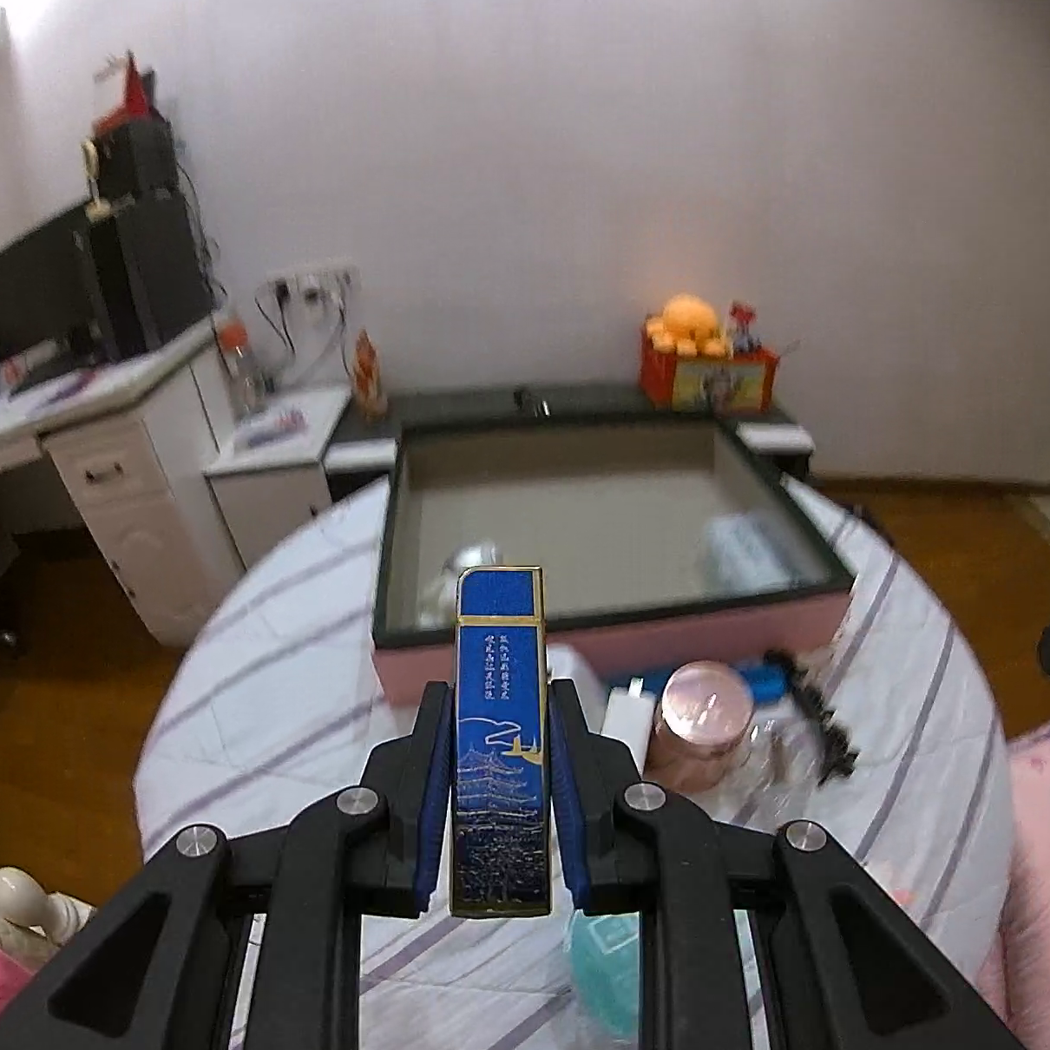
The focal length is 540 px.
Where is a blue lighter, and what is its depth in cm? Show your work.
Location: (500, 726)
Edge pixels: (456, 742), (545, 742)
Size in pixels = 545 - 456 = 89 px
True size: about 1.8 cm
Distance from the camera = focal length * true size / size in pixels = 540 * 1.8 / 89 = 10.9 cm
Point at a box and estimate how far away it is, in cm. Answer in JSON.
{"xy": [620, 631], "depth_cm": 26.5}
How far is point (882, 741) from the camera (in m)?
0.235
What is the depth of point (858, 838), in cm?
19.5
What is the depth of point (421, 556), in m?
0.384
